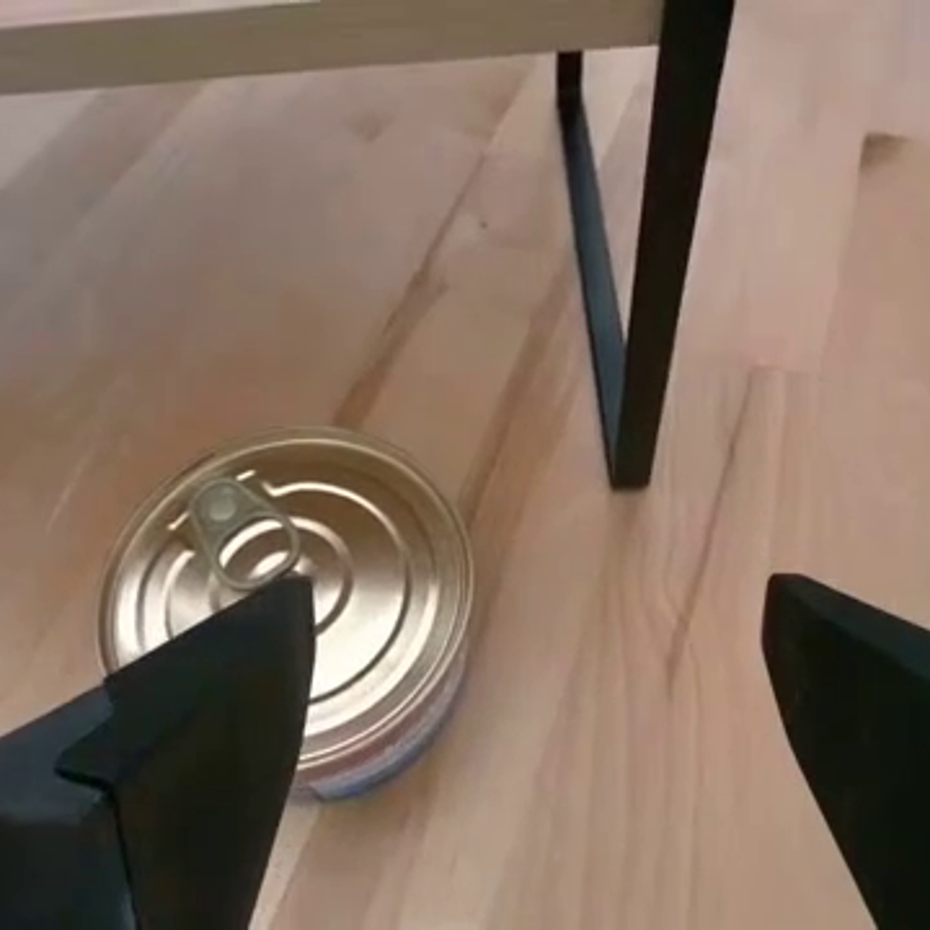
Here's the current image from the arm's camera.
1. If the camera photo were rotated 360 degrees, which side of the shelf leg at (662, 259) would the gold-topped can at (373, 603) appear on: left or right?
left
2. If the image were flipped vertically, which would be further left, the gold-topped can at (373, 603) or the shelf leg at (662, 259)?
the gold-topped can
